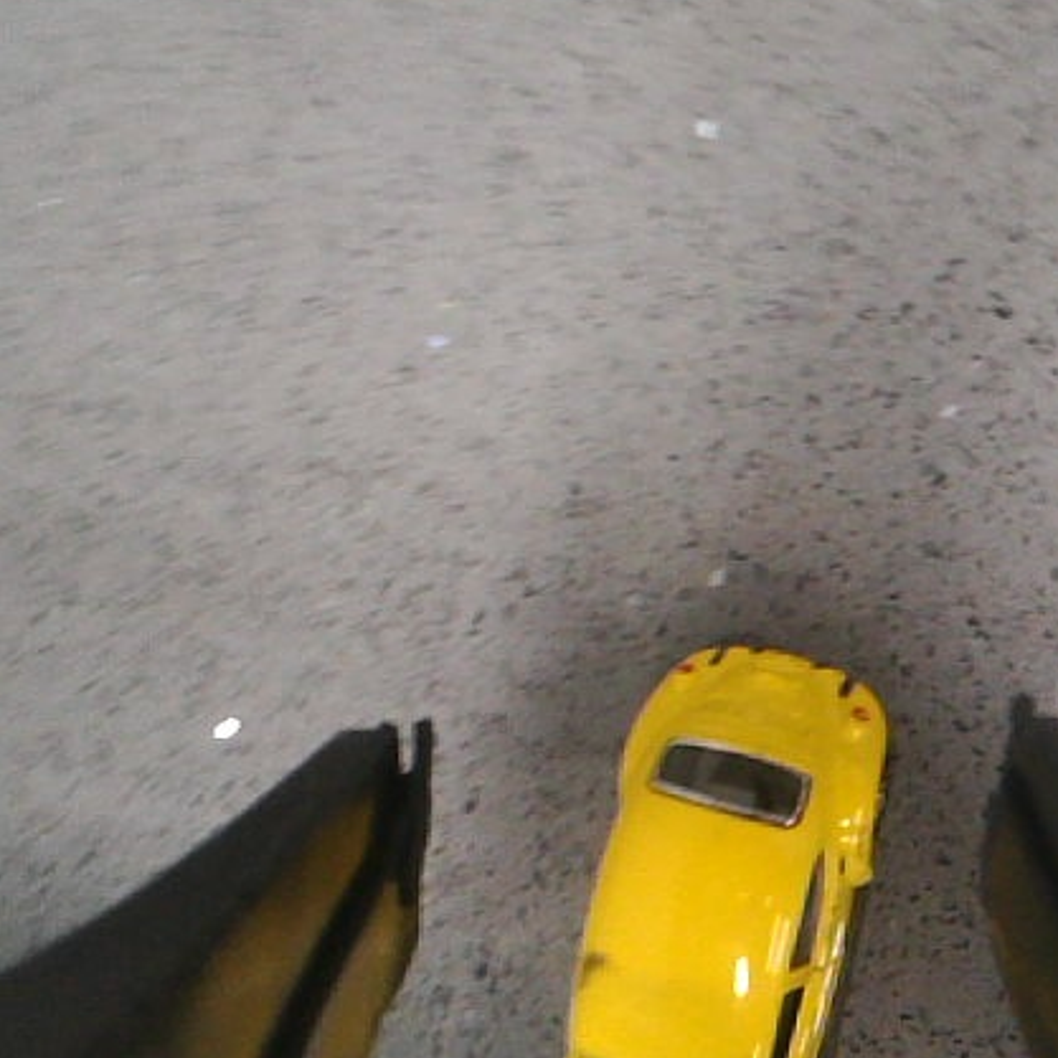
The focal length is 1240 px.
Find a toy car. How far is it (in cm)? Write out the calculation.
Position in the image: (752, 767)
Opposite edges: (591, 900), (845, 950)
Size in the image = sqrt((845 - 591)^2 + (950 - 900)^2) = 259 px
Actual size ≈ 4.2 cm
Distance = focal length * actual size / size in the image = 1240 * 4.2 / 259 = 20.1 cm
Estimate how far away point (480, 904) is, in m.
0.252
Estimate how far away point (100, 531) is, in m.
0.291
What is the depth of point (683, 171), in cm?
25.5
